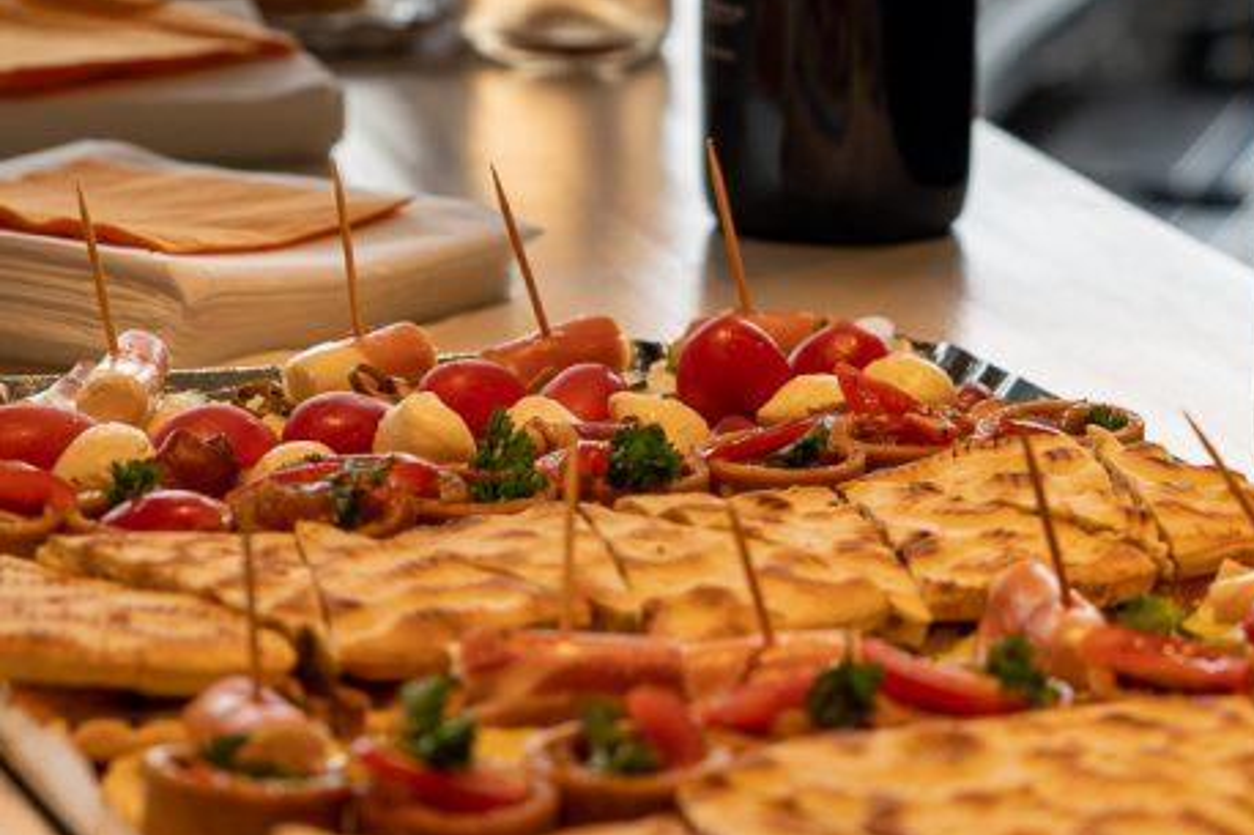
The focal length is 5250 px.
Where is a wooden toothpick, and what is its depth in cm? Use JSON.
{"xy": [568, 535], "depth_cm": 103.3}
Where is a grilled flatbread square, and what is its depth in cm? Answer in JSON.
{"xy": [1082, 811], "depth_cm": 93.8}
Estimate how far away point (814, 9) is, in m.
1.500
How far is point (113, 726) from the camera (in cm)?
101.2
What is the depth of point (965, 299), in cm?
146.7
